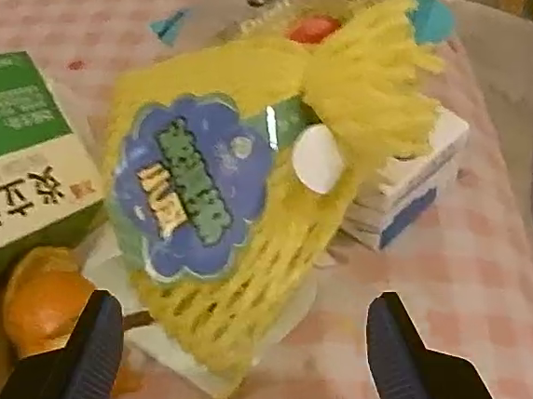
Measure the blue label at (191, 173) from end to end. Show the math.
Real span ≈ 6.3 cm
Edges: (171, 279), (207, 96)
Apparent span = √((207 - 171)² + (279 - 96)²) = 187 px
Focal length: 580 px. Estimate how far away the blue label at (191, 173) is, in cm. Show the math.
Depth = focal length × real span / apparent span = 580 × 6.3 / 187 = 19.5 cm
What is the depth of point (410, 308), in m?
0.229
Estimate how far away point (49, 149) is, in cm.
23.5
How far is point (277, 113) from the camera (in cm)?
18.3
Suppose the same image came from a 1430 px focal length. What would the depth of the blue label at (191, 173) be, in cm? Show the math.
Depth = focal length × real span / apparent span = 1430 × 6.3 / 187 = 48.2 cm
